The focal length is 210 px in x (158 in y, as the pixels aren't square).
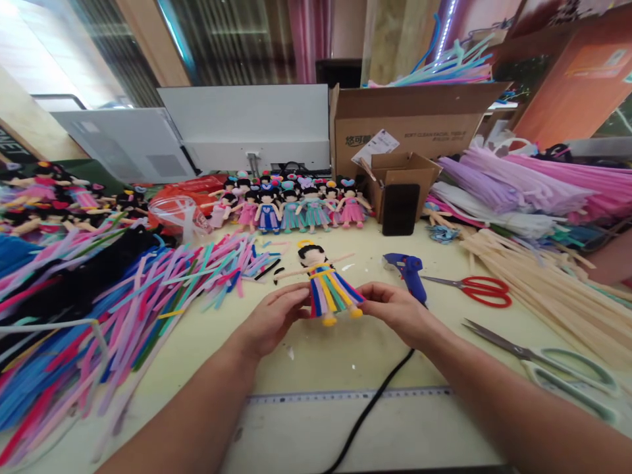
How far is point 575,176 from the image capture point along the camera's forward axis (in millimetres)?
364

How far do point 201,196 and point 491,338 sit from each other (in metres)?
0.807

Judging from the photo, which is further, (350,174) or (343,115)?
(350,174)

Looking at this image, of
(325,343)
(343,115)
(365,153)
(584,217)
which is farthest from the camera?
(365,153)

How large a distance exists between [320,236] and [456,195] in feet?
1.232

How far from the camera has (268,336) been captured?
248 mm

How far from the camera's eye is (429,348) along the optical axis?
8.72 inches

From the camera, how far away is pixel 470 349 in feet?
0.687

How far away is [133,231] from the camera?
0.432m

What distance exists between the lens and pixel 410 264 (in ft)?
1.081

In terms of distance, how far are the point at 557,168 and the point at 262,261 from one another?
672mm

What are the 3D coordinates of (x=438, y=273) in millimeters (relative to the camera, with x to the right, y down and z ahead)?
(251, 99, 405)

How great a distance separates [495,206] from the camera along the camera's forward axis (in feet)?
1.281

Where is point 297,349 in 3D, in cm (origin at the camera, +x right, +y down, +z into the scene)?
(-2.5, 21.4, 29.9)

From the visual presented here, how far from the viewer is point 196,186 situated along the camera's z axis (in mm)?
808

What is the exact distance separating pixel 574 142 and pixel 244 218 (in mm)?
942

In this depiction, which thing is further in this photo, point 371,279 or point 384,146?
point 384,146

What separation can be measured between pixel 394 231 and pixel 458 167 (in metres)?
0.284

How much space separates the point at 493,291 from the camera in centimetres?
35.7

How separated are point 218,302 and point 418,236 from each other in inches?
19.05

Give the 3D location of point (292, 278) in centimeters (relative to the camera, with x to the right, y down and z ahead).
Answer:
(-4.4, 10.9, 41.9)

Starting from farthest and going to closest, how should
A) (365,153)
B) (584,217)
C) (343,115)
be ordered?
(365,153) > (343,115) > (584,217)

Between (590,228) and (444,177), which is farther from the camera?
(444,177)
